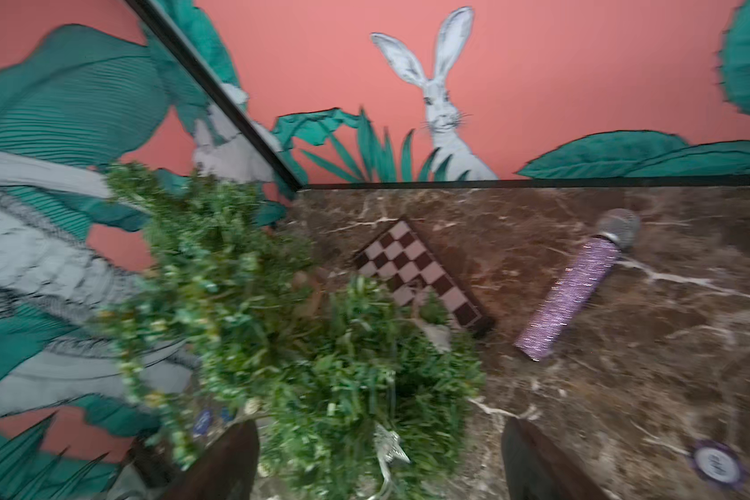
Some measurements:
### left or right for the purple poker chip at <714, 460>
Right, as far as I can tell.

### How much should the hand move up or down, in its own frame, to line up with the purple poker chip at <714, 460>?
It's 20.8 cm down.

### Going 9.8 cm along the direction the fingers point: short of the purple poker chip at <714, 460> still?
yes

